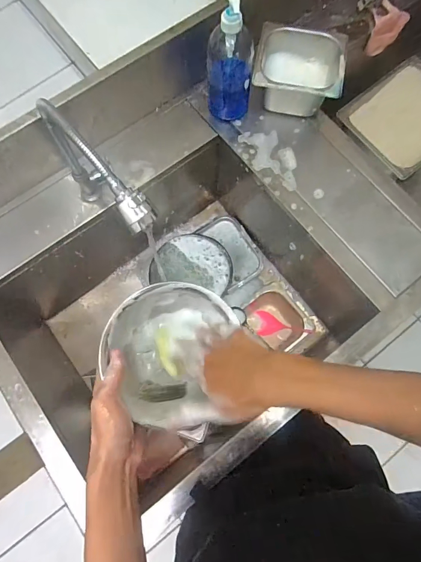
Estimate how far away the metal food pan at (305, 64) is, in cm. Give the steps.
Endpoints: (254, 65), (343, 80)
Real span ≈ 19.5 cm
Span in pixels = √((343 - 254)² + (80 - 65)²) = 90 px
Focal length ≈ 360 px
Distance from the camera = focal length · real span / span in pixels = 360 · 19.5 / 90 = 78.0 cm
